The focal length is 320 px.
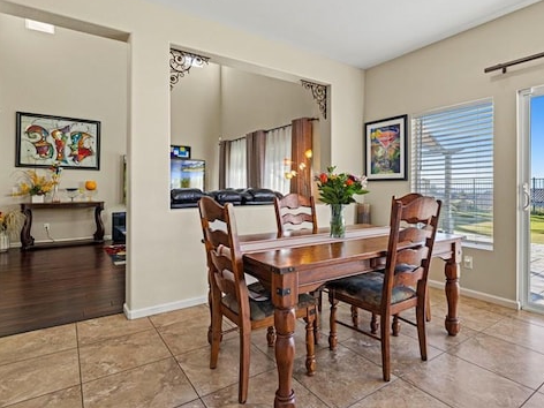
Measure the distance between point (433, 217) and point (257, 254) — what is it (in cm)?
114

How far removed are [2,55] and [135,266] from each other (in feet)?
18.5

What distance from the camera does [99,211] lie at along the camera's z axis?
6.47 m

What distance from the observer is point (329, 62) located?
12.9 ft

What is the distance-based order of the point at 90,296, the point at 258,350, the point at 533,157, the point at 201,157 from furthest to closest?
the point at 201,157
the point at 90,296
the point at 533,157
the point at 258,350

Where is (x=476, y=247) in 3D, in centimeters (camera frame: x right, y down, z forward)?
(209, 44, 314)

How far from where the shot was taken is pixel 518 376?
1.81 metres

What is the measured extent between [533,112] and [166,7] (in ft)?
11.3

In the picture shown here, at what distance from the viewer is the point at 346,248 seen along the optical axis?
79.4 inches

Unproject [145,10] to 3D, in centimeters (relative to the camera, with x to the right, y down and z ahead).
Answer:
(-109, -168, 281)

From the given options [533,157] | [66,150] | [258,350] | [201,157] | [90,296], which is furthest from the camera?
[201,157]

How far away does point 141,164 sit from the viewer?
9.28ft

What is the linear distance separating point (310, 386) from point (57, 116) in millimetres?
6745

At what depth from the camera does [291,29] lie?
3.24m

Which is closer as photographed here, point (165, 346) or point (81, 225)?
point (165, 346)

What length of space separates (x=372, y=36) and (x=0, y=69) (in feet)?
20.8

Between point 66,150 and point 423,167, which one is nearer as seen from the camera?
point 423,167

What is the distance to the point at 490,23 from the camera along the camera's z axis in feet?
9.52

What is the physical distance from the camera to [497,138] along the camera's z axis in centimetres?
292

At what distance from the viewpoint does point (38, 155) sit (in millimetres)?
6147

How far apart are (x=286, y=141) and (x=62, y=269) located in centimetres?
392

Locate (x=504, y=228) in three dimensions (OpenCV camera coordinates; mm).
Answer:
(2208, 232, 2898)

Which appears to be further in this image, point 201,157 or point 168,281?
point 201,157
